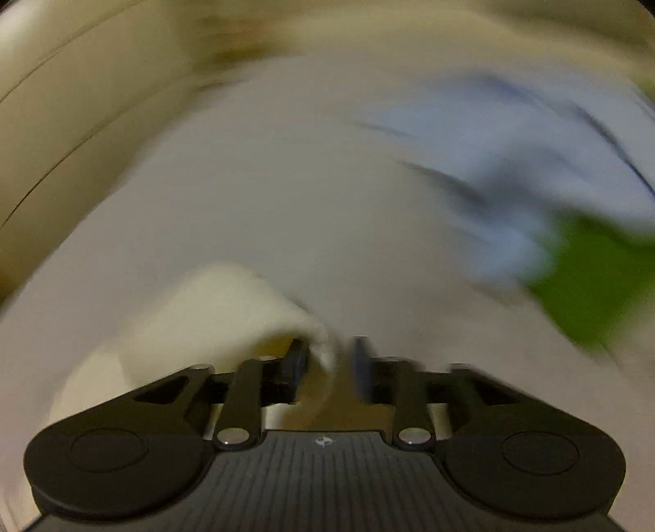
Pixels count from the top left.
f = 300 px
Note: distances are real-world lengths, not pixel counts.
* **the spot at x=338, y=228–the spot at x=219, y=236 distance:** 15.8cm
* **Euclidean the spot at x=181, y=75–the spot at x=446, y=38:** 165.9cm
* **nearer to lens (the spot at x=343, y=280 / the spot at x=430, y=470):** The spot at x=430, y=470
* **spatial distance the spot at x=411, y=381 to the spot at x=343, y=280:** 19.2cm
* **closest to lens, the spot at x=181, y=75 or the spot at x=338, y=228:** The spot at x=338, y=228
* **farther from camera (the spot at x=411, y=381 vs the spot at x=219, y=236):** The spot at x=219, y=236
